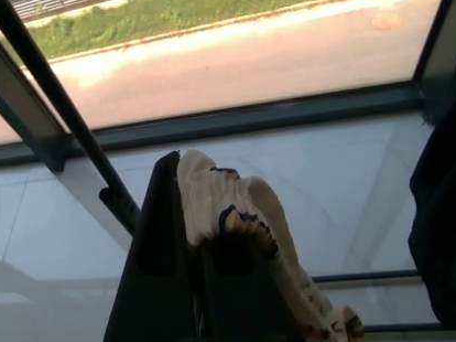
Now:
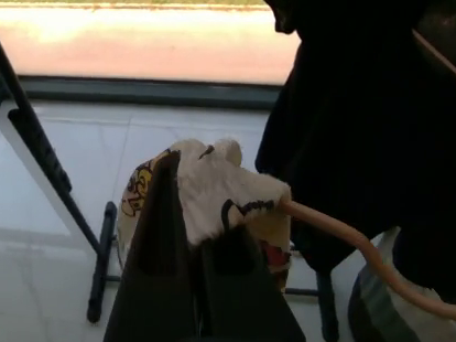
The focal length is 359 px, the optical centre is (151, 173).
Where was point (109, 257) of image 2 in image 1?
hidden
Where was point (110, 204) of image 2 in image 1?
hidden
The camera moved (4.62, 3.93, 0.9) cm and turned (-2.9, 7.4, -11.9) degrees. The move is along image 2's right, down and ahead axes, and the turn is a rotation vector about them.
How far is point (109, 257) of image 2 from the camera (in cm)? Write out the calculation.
Same point in image 1: hidden, so can't triangulate
Depth ≈ 96.9 cm
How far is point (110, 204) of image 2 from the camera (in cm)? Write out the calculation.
Same point in image 1: hidden, so can't triangulate
Depth ≈ 102.0 cm
